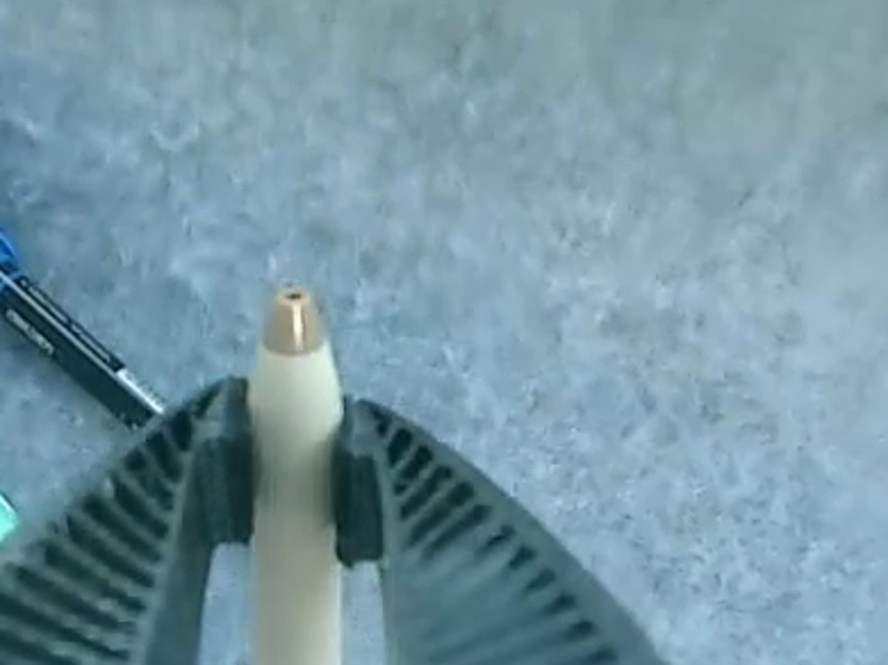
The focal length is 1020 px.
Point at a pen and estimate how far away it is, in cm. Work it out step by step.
Position in the image: (294, 440)
Edge pixels: (253, 528), (335, 528)
Size in pixels = 335 - 253 = 82 px
True size ~ 1.0 cm
Distance = focal length * true size / size in pixels = 1020 * 1.0 / 82 = 12.4 cm
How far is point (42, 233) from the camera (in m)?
0.26
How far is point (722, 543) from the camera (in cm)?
24.6
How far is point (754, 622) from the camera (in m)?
0.24
